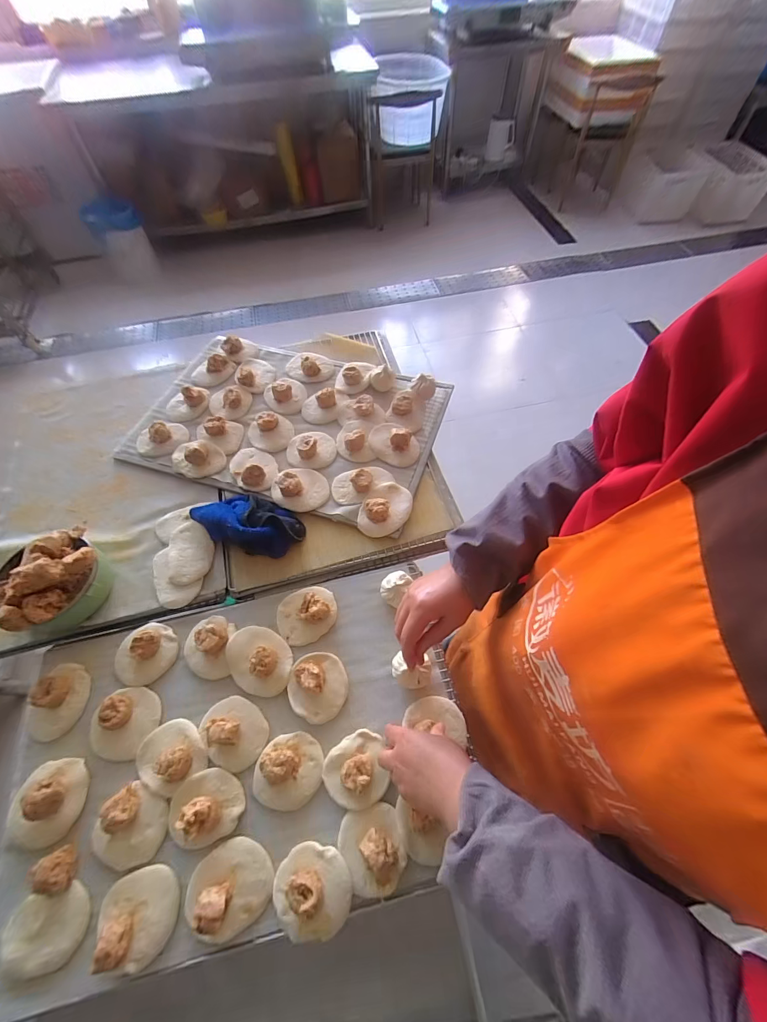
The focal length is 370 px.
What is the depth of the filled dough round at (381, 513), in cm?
65.5
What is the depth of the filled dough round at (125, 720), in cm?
51.5
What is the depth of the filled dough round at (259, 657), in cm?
54.9
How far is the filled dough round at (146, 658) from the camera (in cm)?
55.6
